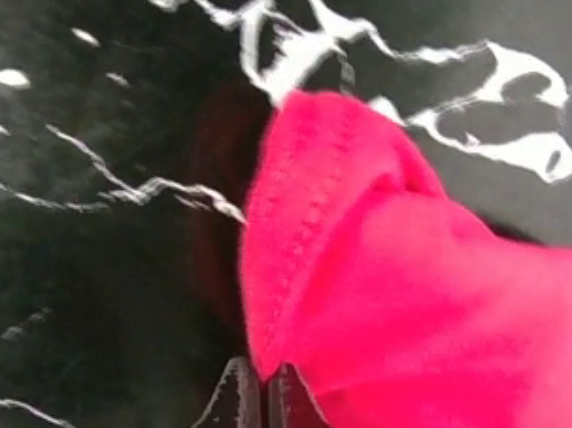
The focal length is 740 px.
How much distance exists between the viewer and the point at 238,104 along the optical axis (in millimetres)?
149

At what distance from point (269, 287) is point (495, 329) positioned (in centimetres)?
4.8

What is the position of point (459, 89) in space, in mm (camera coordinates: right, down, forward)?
(38, -27, 165)

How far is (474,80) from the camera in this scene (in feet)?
0.545

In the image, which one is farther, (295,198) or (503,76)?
(503,76)

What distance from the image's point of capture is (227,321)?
156 millimetres

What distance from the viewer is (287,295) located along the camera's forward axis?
0.451 feet

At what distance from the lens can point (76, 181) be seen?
0.459 ft

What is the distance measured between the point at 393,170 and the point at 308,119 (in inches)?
0.77

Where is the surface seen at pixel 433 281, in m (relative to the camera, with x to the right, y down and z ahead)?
(0.029, 0.014, 0.146)

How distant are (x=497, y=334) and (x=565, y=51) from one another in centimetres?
6.9

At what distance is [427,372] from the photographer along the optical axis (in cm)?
14.7

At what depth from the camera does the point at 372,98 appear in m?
0.158

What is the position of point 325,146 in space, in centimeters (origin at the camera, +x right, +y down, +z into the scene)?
(0.8, -1.3, 14.5)

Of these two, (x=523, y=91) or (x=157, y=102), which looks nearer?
(x=157, y=102)

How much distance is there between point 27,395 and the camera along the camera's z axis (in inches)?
5.65

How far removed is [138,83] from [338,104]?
4.0 centimetres

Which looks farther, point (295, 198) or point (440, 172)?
point (440, 172)

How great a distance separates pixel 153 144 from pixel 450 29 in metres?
0.068

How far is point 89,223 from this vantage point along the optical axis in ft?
0.467

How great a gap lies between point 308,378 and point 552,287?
5.7 cm
